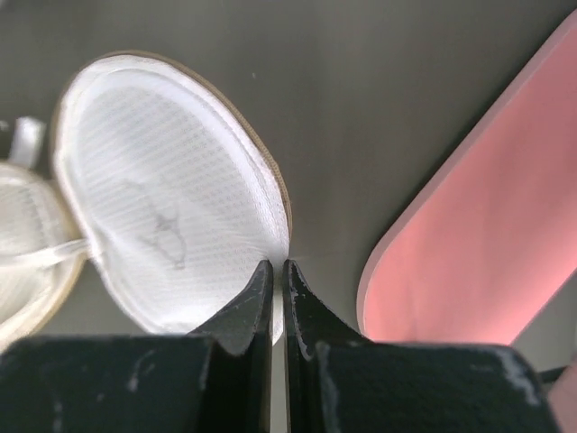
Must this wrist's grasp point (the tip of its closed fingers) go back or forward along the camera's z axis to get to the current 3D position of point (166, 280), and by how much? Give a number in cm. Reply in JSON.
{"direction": "forward", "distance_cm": 3.9}

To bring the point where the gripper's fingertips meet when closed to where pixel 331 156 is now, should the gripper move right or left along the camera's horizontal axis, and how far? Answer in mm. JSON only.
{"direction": "right", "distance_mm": 38}

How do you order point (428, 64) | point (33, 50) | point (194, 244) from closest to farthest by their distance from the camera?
point (194, 244) → point (33, 50) → point (428, 64)

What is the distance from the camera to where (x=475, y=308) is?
0.319 metres

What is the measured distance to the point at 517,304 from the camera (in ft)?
1.077

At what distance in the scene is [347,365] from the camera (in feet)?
0.107

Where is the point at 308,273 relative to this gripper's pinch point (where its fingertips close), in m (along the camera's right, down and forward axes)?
(0.021, 0.026, 0.155)

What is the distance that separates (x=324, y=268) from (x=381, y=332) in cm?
7.4

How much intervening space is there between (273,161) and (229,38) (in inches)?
3.57

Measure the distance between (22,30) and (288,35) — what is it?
170 mm

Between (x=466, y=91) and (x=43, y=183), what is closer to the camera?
(x=43, y=183)

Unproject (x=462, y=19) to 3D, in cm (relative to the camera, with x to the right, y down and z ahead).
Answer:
(13.9, -16.0, 27.9)

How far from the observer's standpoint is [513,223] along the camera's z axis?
1.001 ft

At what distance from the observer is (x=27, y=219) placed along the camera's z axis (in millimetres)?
218

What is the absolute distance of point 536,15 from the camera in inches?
11.48

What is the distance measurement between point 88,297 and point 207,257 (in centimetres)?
15.2

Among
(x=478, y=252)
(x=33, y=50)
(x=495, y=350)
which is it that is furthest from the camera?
(x=478, y=252)

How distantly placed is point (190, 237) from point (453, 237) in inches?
8.75

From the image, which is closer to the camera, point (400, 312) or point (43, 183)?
point (43, 183)

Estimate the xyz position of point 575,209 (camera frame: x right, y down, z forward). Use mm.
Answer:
(260, -9, 316)

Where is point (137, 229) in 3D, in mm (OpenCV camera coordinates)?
(-81, 5, 189)

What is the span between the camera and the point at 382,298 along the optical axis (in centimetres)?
29.5

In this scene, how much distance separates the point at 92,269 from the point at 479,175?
1.025ft

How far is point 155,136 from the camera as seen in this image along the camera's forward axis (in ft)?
0.546

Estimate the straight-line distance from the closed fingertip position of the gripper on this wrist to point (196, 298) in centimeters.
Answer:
5.7

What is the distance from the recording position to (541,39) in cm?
29.8

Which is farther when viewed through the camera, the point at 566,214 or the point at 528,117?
the point at 566,214
